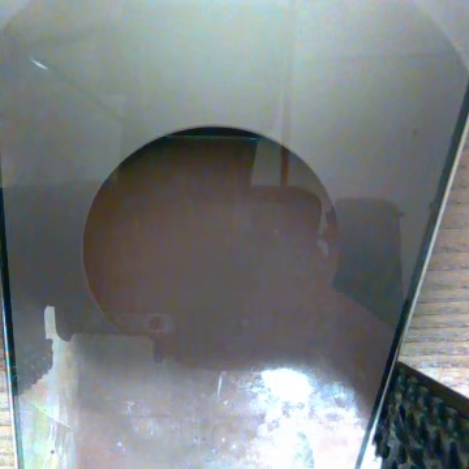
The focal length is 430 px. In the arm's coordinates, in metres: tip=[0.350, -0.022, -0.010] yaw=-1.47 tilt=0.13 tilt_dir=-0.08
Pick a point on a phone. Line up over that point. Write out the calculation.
Phone: at (226, 134)
Going straight down, the gripper lands at: (168, 384)
Error right in the image ≈ 0.010 m
Error up in the image ≈ 0.055 m
Image right, in the arm's axes = (cos(yaw), sin(yaw)) = (cos(-1.47), sin(-1.47)) = (0.101, -0.995)
Image up, in the arm's axes = (-sin(yaw), cos(yaw)) = (0.995, 0.101)
Move = error right * image right + error up * image up = 0.010 * (0.101, -0.995) + 0.055 * (0.995, 0.101) = (0.056, -0.004) m
New position = tip + move = (0.350, -0.022) + (0.056, -0.004) = (0.406, -0.026) m
Distance to move = sqrt(0.056^2 + (-0.004)^2) = 0.056 m
Lined up before the move (within 0.02 m)? 0.056 >= 0.02, so no
